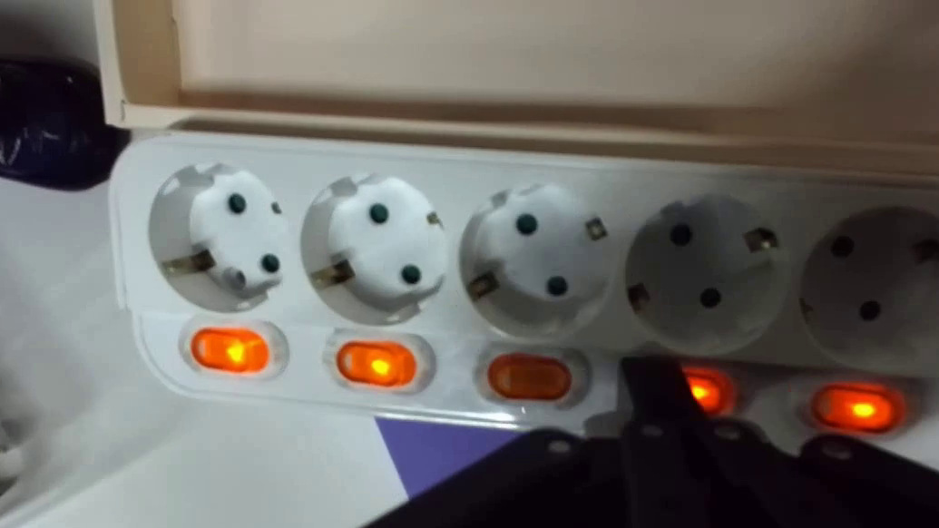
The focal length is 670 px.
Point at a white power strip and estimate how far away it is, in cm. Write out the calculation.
Location: (797, 275)
Edge pixels: (604, 413), (621, 159)
Size in pixels = sqrt((621 - 604)^2 + (413 - 159)^2) = 255 px
True size: about 6.6 cm
Depth = focal length * true size / size in pixels = 670 * 6.6 / 255 = 17.3 cm
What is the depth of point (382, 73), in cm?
19.7
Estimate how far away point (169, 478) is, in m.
0.24
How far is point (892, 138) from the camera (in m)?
0.19
